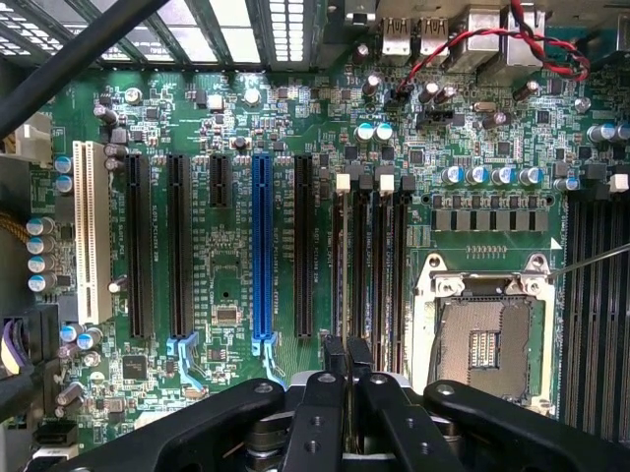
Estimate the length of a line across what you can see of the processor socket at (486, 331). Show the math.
Actual span: about 8.1 cm
Edges: (406, 329), (553, 334)
Span in pixels = sqrt((553 - 406)^2 + (334 - 329)^2) = 147 px
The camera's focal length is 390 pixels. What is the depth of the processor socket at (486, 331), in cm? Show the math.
Depth = focal length * actual span / span in pixels = 390 * 8.1 / 147 = 21.5 cm
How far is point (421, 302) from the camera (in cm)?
20.2
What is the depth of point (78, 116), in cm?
18.9
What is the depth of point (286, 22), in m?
0.144
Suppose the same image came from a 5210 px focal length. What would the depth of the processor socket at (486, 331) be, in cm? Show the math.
Depth = focal length * actual span / span in pixels = 5210 * 8.1 / 147 = 287.1 cm
